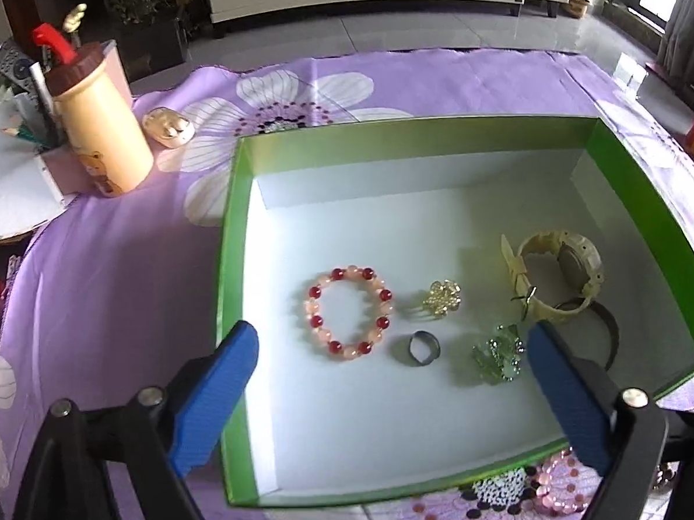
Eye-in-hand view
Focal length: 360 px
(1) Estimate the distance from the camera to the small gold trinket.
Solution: 31.2 centimeters
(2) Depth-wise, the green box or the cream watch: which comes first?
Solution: The green box
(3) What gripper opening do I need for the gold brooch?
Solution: 2.4 centimeters
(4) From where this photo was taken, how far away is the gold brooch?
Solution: 21.9 centimeters
